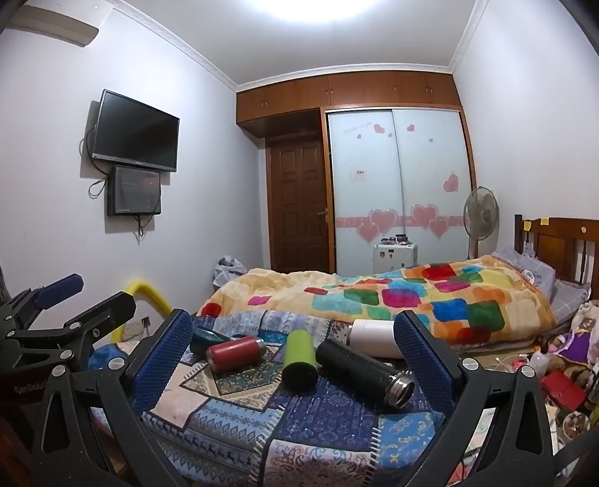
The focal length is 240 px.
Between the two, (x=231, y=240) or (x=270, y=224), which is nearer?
(x=231, y=240)

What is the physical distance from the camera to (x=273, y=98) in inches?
91.58

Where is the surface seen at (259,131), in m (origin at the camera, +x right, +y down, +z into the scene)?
(-0.495, -1.420, 2.785)

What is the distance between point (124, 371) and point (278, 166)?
10.445ft

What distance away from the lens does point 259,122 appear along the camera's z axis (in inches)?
99.08

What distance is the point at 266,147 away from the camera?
307.4 cm

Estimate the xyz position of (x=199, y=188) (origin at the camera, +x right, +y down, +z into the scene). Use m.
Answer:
(-0.850, -0.468, 1.892)

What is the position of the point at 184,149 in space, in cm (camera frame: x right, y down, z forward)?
(-92.2, -76.3, 168.2)

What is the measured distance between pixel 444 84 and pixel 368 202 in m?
1.648

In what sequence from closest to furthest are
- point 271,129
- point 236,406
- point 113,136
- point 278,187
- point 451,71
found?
point 236,406 → point 113,136 → point 451,71 → point 271,129 → point 278,187

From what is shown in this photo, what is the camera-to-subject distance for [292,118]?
2465mm

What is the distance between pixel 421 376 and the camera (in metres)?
0.078

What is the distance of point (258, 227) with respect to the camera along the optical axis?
3037mm

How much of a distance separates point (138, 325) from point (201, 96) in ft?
6.507

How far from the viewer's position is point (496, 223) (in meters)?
1.458

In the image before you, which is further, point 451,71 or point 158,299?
point 451,71

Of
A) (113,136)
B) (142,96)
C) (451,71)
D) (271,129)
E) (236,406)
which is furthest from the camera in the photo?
(271,129)

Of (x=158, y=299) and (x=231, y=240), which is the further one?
(x=231, y=240)

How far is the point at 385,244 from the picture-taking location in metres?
1.942

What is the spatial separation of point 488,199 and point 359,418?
190.2cm

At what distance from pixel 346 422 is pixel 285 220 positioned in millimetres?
2880

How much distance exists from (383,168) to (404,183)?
252 millimetres

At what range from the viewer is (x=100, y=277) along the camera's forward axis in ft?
3.220
